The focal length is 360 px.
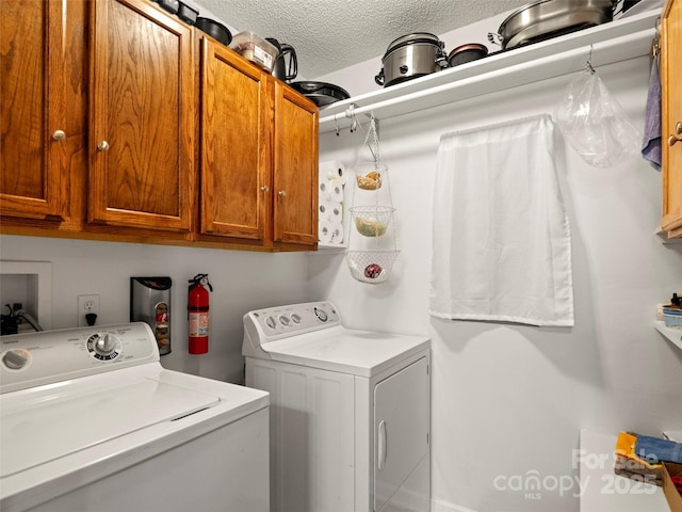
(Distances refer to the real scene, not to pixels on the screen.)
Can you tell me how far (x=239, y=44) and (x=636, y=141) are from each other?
1.73 meters

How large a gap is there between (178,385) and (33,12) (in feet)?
3.85

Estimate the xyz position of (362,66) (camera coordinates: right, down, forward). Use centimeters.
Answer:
(15, -128, 248)

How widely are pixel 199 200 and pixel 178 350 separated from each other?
0.80m

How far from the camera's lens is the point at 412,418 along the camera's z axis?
1.84 meters

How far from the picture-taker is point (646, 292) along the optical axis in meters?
1.59

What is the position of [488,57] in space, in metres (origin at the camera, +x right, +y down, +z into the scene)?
(0.68, -0.92, 1.68)

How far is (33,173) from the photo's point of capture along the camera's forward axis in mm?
974

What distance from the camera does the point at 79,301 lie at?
141cm

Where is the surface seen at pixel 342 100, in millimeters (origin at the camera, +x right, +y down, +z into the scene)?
(9, -899, 2115)

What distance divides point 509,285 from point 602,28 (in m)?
1.15

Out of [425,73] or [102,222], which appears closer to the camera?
[102,222]

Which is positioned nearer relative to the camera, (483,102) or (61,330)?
(61,330)

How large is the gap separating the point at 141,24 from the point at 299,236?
3.49 ft

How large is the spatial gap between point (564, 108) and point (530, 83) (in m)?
0.35

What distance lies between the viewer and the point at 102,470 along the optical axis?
2.59ft

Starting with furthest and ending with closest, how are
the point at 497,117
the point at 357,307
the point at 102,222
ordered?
1. the point at 357,307
2. the point at 497,117
3. the point at 102,222

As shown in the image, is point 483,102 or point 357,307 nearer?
point 483,102

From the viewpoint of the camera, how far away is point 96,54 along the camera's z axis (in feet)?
3.57

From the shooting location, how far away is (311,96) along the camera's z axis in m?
2.11

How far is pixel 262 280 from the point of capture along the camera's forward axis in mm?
2248

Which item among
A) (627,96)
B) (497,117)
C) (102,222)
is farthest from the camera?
(497,117)

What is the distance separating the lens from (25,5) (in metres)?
0.96
